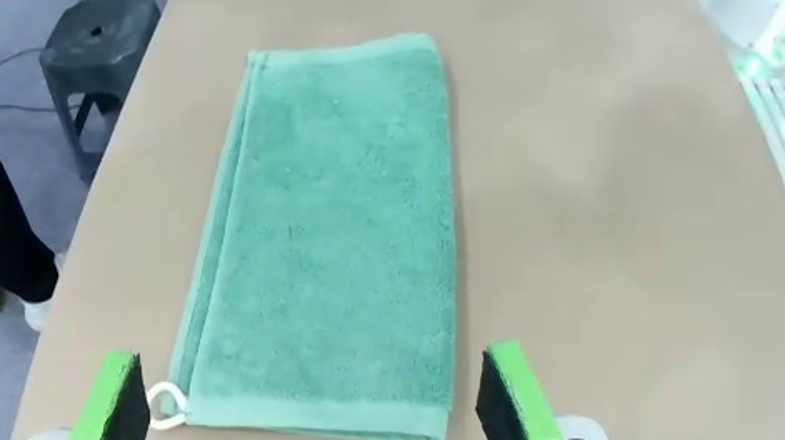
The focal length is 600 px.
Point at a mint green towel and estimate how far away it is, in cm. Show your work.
Pixel: (339, 227)
Edges: (203, 227), (456, 241)
Apparent size = √((456 - 203)² + (241 - 227)²) = 253 px
Actual size ≈ 18.3 cm
Distance from the camera = focal length · actual size / apparent size = 600 · 18.3 / 253 = 43.4 cm
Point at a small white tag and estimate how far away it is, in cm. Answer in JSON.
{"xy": [165, 407], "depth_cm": 36.3}
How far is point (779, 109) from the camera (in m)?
0.65
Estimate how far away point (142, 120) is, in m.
0.52
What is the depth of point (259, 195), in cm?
45.5
